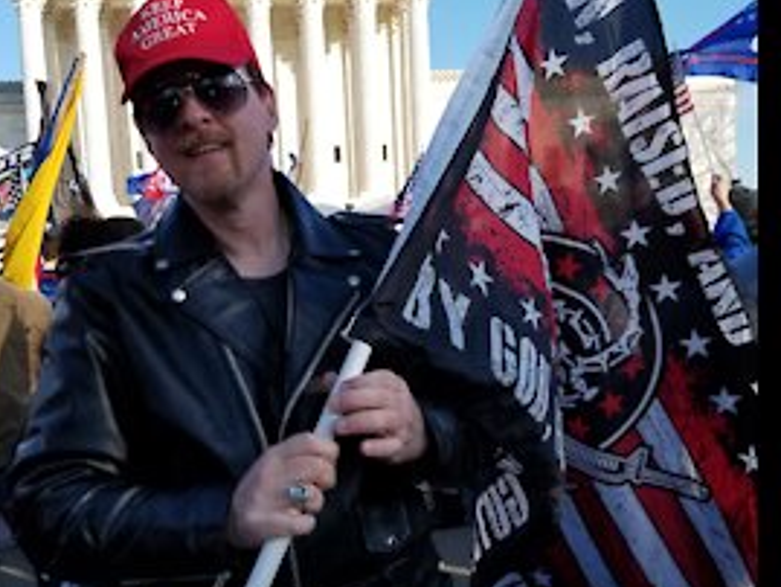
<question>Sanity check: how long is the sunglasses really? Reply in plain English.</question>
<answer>End to end, the sunglasses spans about 0.16 metres.</answer>
